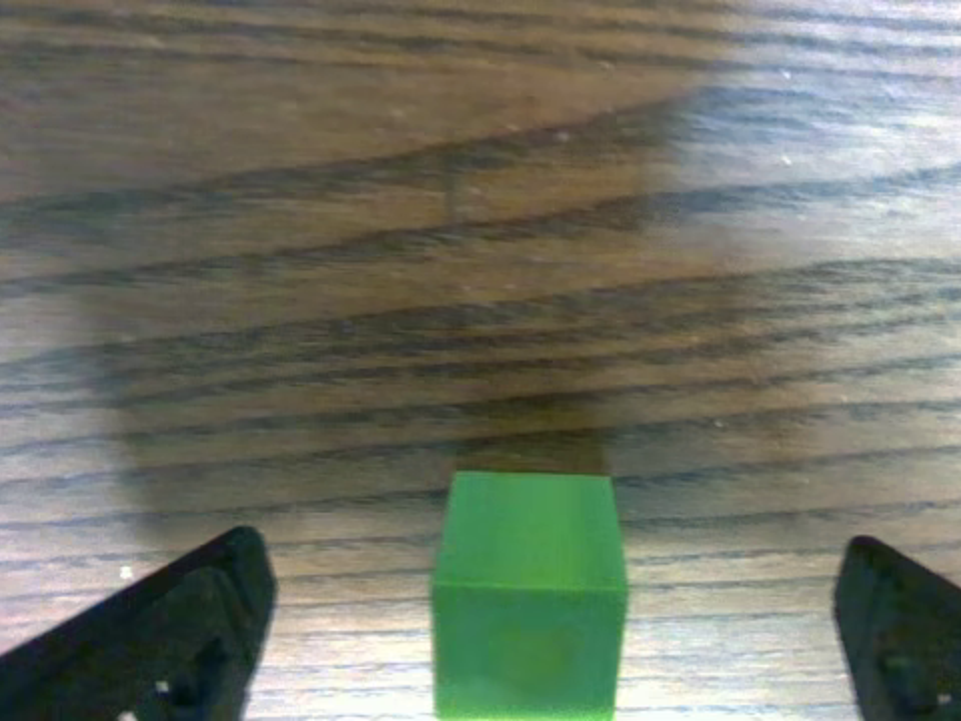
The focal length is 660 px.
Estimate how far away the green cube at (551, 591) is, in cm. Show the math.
Actual span ≈ 2.5 cm
Edges: (431, 591), (627, 591)
Apparent span = 627 - 431 = 196 px
Depth = focal length · actual span / apparent span = 660 · 2.5 / 196 = 8.4 cm
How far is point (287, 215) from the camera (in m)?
0.09
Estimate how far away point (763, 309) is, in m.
0.10
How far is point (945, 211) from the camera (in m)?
0.09
